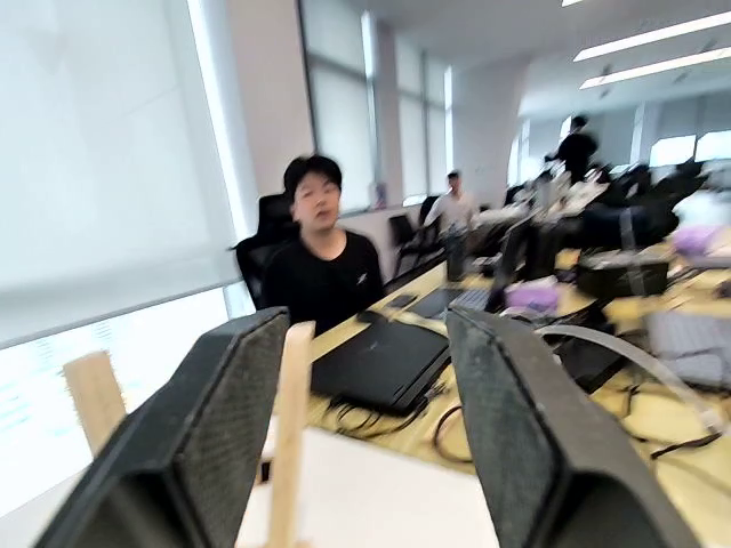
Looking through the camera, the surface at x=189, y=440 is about 5.5 centimetres away.
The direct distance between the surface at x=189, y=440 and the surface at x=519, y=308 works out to 93.0 centimetres.
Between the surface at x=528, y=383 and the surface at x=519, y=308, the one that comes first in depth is the surface at x=528, y=383.
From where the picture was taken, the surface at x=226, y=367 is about 6.6 centimetres away.
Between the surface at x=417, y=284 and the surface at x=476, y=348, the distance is 128.6 centimetres.
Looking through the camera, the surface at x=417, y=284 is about 134.9 centimetres away.
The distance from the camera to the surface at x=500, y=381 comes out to 6.6 centimetres.
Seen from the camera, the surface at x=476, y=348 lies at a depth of 7.7 centimetres.
